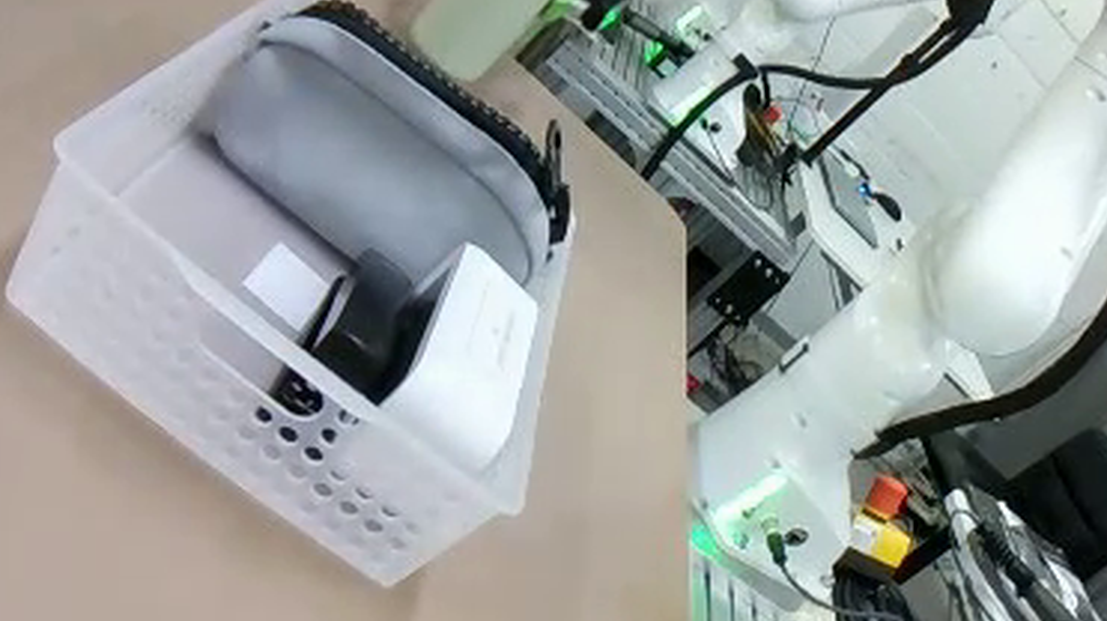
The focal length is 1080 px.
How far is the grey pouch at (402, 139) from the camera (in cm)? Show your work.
Physical size ≈ 10.8 cm
Endpoints: (337, 249), (441, 75)
Size in the image = sqrt((441 - 337)^2 + (249 - 75)^2) = 203 px
Depth = focal length * physical size / size in the image = 1080 * 10.8 / 203 = 57.5 cm
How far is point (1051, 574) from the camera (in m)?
1.437
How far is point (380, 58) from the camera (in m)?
0.522
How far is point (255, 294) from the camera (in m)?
0.499
